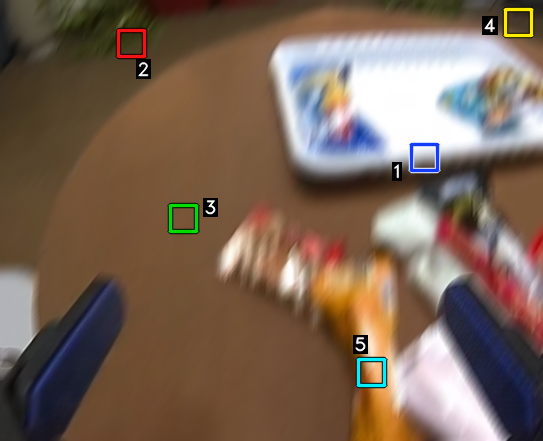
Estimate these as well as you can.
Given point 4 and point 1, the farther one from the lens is point 4.
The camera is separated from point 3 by 313 mm.
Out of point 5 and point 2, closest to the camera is point 5.
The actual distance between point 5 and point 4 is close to 2288 mm.
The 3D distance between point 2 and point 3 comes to 1802 mm.
